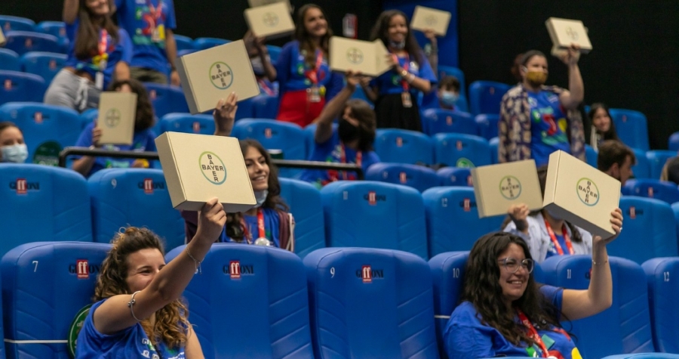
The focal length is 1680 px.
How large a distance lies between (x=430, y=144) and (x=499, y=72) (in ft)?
21.2

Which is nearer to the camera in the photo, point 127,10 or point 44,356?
point 44,356

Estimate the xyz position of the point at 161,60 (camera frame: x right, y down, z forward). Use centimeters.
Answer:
(-118, -78, 1111)

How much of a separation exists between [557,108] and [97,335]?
17.8 ft

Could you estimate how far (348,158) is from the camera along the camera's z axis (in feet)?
27.6

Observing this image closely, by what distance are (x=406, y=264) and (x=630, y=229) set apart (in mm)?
2700

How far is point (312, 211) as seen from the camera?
6952 millimetres

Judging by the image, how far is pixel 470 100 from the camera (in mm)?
15288

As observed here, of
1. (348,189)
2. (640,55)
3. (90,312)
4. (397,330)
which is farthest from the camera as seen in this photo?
(640,55)

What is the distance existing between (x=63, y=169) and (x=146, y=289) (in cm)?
200

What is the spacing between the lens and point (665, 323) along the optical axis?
21.6 feet

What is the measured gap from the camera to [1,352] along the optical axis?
14.0 ft

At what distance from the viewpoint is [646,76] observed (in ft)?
48.2

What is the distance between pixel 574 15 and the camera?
15.2 metres

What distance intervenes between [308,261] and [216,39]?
9.79 metres

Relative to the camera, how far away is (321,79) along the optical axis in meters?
10.5

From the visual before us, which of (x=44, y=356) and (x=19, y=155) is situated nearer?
(x=44, y=356)

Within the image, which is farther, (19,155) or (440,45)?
(440,45)

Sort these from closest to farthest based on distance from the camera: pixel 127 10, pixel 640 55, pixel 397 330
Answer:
1. pixel 397 330
2. pixel 127 10
3. pixel 640 55

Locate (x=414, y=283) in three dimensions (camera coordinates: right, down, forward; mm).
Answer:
(253, 348, 5668)

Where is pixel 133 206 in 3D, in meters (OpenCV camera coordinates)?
(-0.77, 0.10, 6.29)

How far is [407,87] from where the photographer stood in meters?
10.7

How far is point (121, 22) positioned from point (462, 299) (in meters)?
5.63
